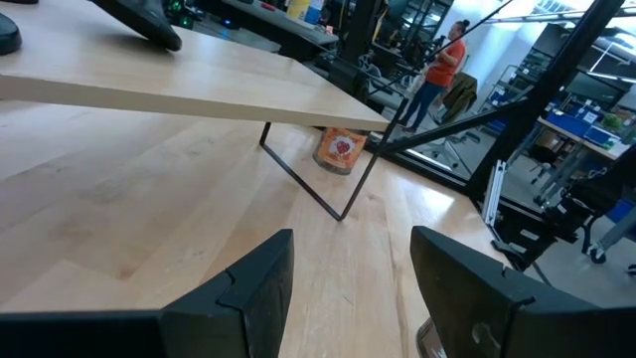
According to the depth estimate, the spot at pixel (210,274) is 27cm from the camera.
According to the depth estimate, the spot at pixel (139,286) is 24cm from the camera.
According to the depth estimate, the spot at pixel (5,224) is 24cm from the camera.
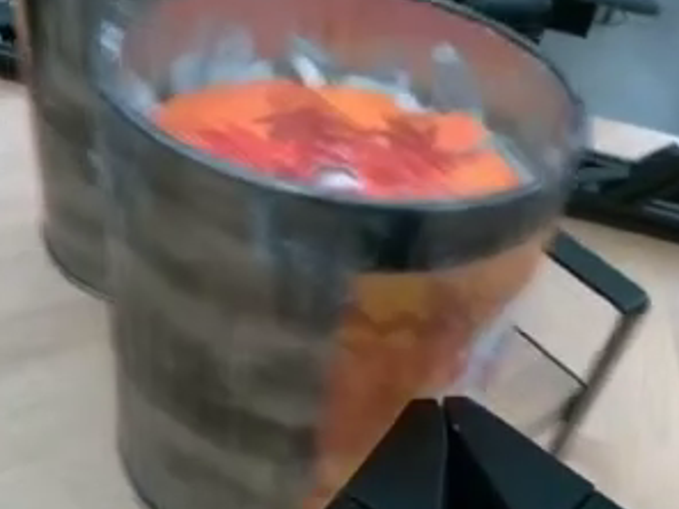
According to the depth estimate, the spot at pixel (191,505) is 13cm from the camera.
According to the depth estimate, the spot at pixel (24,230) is 21cm from the camera.
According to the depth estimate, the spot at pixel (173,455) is 13cm from the camera.
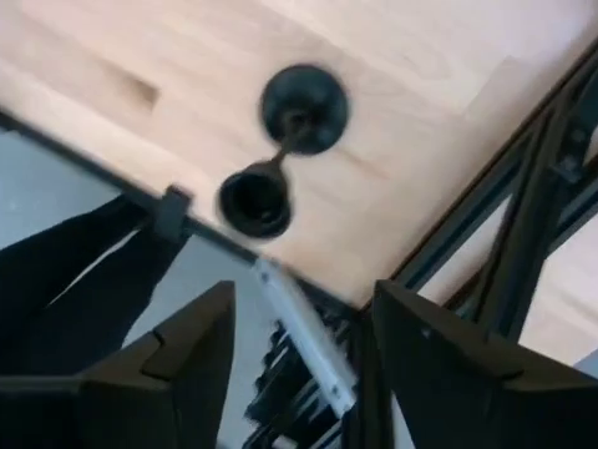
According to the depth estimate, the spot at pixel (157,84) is 33cm from the camera.
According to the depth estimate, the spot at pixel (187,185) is 37cm from the camera.
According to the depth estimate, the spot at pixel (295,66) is 30cm from the camera.
